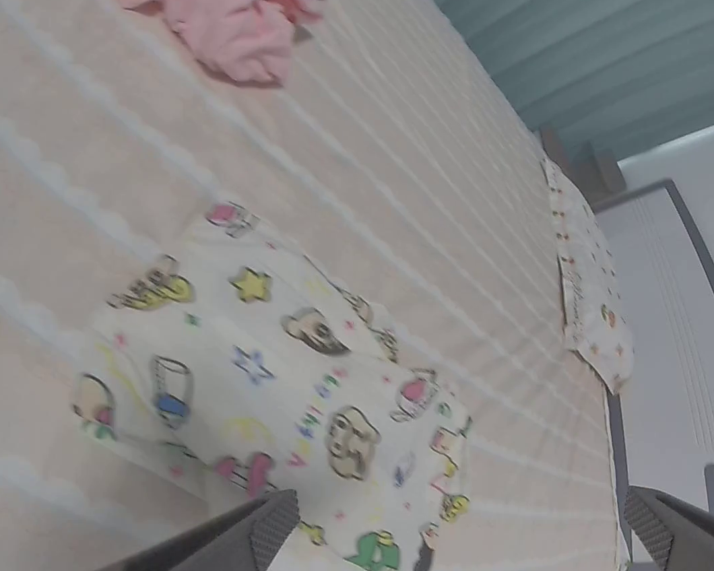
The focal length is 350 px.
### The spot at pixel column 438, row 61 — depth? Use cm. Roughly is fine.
75 centimetres

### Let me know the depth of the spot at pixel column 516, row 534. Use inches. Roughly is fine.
14 inches

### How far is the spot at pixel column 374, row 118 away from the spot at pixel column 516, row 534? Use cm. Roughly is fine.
61 centimetres

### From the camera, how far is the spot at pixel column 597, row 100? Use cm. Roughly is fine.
127 centimetres

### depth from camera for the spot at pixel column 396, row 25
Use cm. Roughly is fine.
66 centimetres

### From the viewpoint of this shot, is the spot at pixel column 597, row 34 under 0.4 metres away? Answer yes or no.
no

